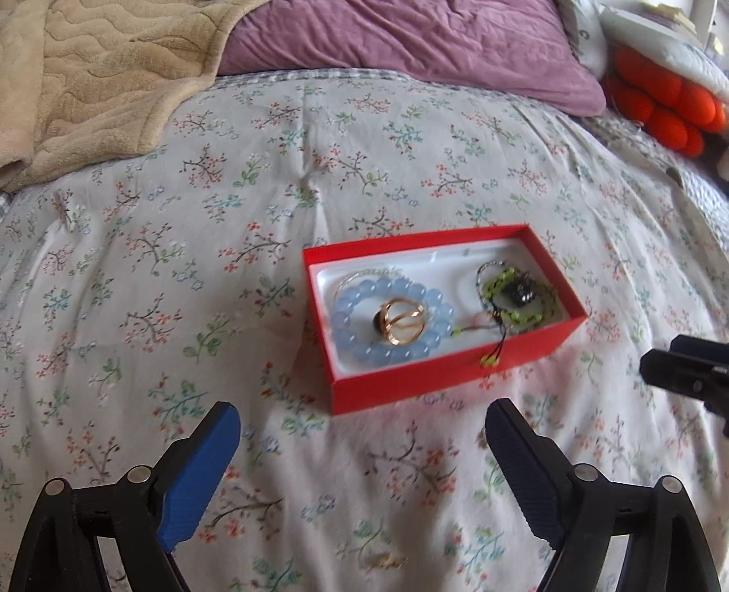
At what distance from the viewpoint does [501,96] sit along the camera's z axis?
480mm

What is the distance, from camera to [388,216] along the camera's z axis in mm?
303

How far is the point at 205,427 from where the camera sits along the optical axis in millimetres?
93

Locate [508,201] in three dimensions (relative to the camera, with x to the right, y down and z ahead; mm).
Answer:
(159, -116, 331)

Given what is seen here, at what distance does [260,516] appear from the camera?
15.8cm

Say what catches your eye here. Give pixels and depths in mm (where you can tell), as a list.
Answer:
- red box (451,374): 194 mm
- pale blue bead bracelet (365,314)

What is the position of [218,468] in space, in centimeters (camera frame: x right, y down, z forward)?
(-4.8, 5.3, 9.2)

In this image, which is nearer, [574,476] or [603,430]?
[574,476]

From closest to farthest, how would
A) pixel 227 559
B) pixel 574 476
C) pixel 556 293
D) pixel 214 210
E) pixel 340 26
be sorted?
pixel 574 476
pixel 227 559
pixel 556 293
pixel 214 210
pixel 340 26

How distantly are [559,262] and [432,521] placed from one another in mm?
264

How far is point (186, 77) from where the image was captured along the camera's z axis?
0.402 metres

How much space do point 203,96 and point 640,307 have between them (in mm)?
628

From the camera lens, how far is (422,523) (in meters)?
0.165

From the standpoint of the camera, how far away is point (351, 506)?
17.1cm

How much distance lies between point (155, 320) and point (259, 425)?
12.1 centimetres

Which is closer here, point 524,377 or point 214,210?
point 524,377

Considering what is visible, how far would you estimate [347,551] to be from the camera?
15.5 cm

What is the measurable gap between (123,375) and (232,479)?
117mm
